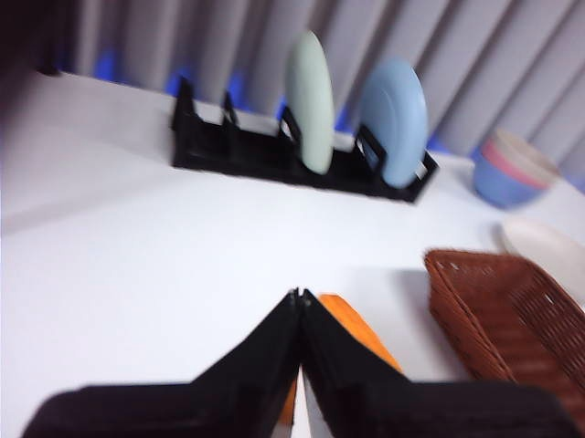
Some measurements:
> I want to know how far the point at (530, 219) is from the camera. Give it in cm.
83.4 centimeters
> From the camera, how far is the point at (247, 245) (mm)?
472 millimeters
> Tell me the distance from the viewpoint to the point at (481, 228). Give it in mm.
721 millimeters
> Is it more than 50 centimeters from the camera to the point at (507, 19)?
Yes
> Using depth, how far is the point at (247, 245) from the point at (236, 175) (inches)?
5.4 inches
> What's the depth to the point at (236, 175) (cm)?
57.2 centimeters
